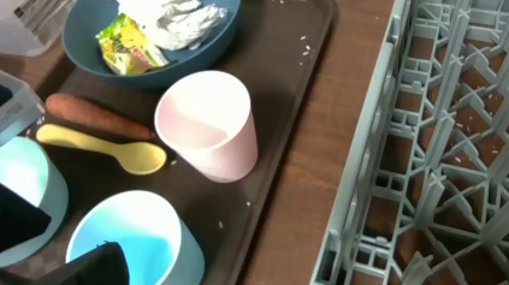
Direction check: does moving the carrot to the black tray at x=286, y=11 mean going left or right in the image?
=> right
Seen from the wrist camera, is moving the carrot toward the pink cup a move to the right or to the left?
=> right
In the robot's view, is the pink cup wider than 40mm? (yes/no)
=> yes
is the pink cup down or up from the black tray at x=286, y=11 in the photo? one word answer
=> down
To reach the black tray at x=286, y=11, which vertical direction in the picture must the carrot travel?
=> up
